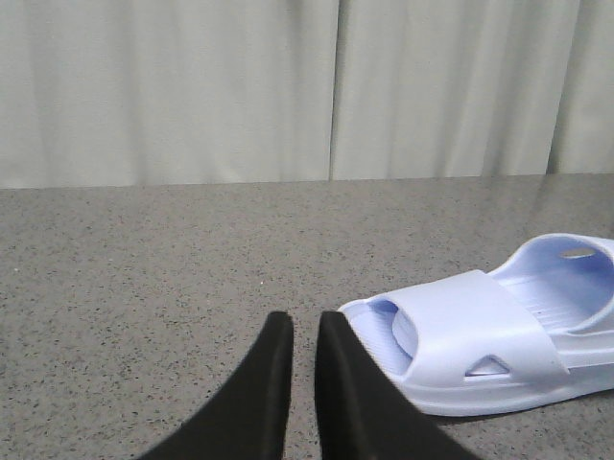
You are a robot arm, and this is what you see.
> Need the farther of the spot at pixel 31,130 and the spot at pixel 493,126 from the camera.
the spot at pixel 493,126
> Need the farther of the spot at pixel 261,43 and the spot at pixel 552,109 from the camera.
the spot at pixel 552,109
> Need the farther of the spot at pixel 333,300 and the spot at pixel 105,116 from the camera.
the spot at pixel 105,116
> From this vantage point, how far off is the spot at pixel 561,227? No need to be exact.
583 millimeters
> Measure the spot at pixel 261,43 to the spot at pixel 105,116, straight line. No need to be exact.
200 millimeters
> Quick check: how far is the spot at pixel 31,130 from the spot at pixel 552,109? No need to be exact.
725 millimeters
